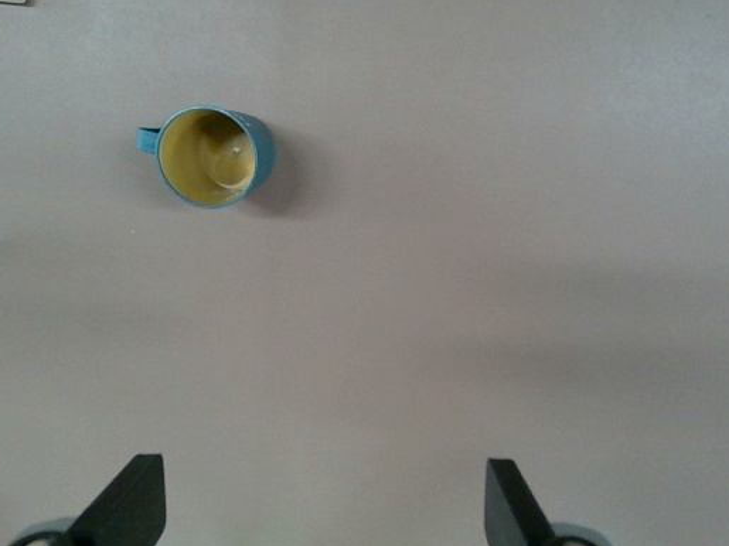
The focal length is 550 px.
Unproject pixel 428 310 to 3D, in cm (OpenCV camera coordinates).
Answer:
(6.6, 3.9, 56.7)

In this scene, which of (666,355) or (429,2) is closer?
(429,2)

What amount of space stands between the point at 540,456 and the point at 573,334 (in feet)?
0.485

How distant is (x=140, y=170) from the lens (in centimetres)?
53.8

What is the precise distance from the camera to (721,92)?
0.503 meters

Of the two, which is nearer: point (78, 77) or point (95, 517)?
point (95, 517)

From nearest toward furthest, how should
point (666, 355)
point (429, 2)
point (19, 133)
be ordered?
point (429, 2), point (19, 133), point (666, 355)

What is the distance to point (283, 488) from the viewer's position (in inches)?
24.82

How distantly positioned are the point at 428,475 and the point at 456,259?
0.833ft

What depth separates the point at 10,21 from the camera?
50.3cm

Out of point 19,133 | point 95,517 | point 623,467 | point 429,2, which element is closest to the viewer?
point 95,517

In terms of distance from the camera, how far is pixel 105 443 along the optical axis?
0.620 metres

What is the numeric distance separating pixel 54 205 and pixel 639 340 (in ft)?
2.021

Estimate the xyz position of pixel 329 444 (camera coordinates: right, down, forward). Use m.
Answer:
(-0.039, 0.192, 0.613)

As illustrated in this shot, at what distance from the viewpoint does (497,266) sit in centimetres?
55.3

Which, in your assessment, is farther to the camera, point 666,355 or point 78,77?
point 666,355

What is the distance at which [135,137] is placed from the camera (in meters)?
0.529

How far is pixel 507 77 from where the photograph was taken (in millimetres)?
505

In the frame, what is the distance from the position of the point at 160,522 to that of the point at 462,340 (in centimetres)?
45.1

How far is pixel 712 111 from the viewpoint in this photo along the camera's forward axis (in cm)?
50.8

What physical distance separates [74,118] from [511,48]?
1.378ft

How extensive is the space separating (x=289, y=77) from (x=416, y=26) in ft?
0.412

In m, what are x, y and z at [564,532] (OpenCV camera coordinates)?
(0.232, 0.302, 0.633)
